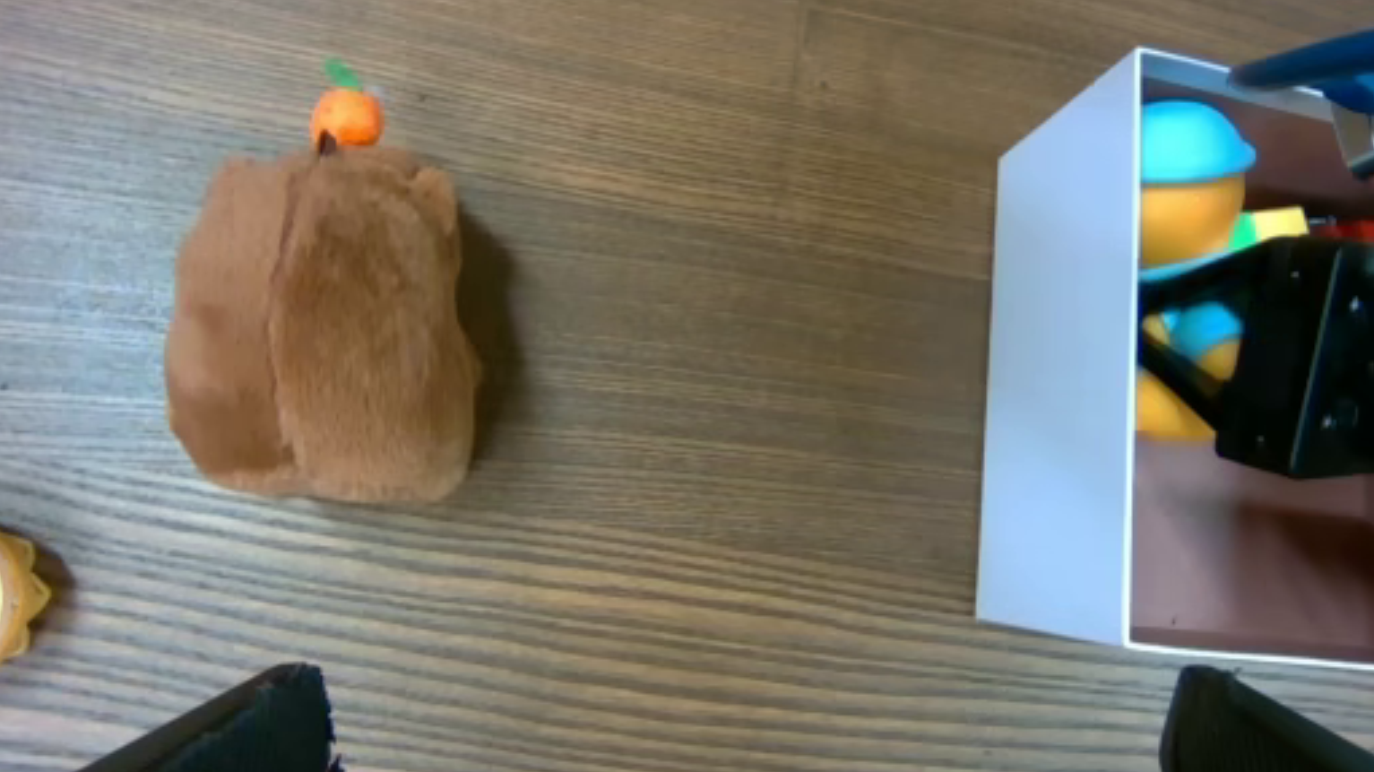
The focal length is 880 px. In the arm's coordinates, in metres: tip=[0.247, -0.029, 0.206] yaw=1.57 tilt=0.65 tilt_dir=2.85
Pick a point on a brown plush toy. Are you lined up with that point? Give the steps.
Brown plush toy: at (324, 369)
Where the gripper would land, going straight down: (613, 593)
Error right in the picture ≈ -0.080 m
Error up in the picture ≈ 0.059 m
Picture right, in the arm's axes = (cos(yaw), sin(yaw)) = (cos(1.57), sin(1.57)) = (0.001, 1.000)
Picture up, in the arm's axes = (-sin(yaw), cos(yaw)) = (-1.000, 0.001)
Move = error right × picture right + error up × picture up = -0.080 × (0.001, 1.000) + 0.059 × (-1.000, 0.001) = (-0.059, -0.080) m
New position = tip + move = (0.247, -0.029) + (-0.059, -0.080) = (0.188, -0.109) m
Distance to move = √((-0.059)² + (-0.080)²) = 0.099 m
Lined up (within 0.02 m)? 0.099 ≥ 0.02, so no
